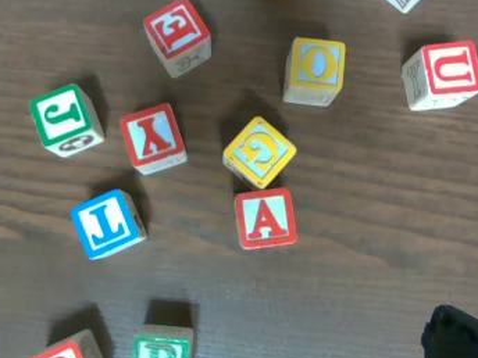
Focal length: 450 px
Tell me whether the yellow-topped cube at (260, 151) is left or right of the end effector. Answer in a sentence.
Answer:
It's right for the yellow-topped cube at (260, 151).
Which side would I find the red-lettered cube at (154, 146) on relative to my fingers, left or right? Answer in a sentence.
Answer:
That's left.
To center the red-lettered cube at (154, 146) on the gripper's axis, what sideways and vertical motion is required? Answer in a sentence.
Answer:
To line the gripper up with the red-lettered cube at (154, 146) in its own frame, it should move 26 mm to the left and 25 mm down.
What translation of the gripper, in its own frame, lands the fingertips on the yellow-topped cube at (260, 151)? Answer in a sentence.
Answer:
Move the gripper 32 mm to the right, 27 mm down and 157 mm forward.
